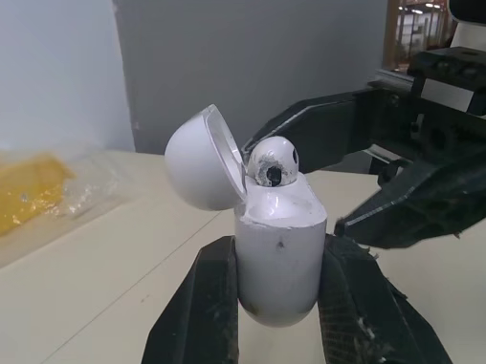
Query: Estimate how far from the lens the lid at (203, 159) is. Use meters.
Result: Its depth is about 0.079 meters.
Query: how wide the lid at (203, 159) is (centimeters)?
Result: Around 1.7 centimeters, I'd say.
